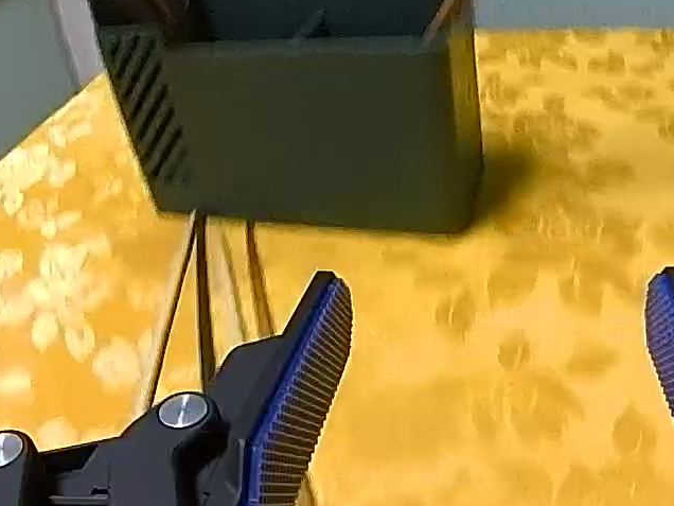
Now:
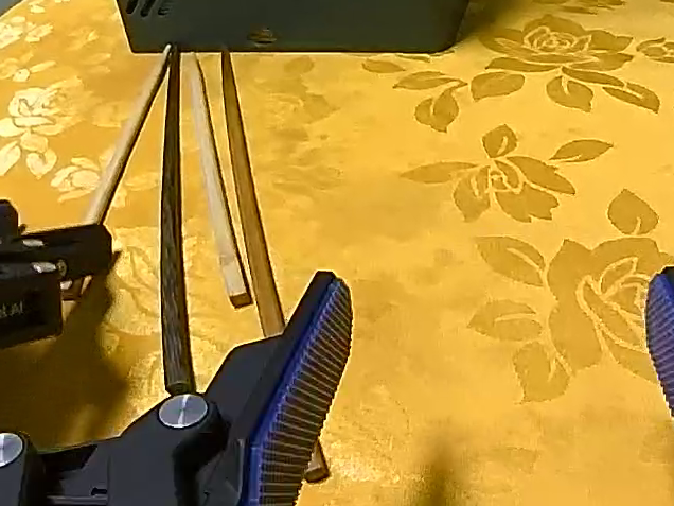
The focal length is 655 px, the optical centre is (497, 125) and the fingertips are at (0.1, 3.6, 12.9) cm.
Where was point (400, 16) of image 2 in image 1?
[416, 199]
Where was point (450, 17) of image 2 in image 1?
[466, 190]
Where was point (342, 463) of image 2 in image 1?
out of view
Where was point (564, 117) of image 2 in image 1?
[575, 319]
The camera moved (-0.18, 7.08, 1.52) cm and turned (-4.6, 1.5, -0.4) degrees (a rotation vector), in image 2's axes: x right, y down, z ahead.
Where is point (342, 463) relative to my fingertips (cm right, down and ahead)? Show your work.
Same point in image 1: out of view, so can't triangulate
Depth ~ 14.9 cm
Right of the camera ~ -4.0 cm
Down from the camera ~ 8.7 cm
From the fingertips = (right, down, depth) - fingertips = (-4.0, 8.7, 14.9) - (0.1, 3.6, 12.9) = (-4.1, 5.1, 2.0) cm
Between the fingers? no
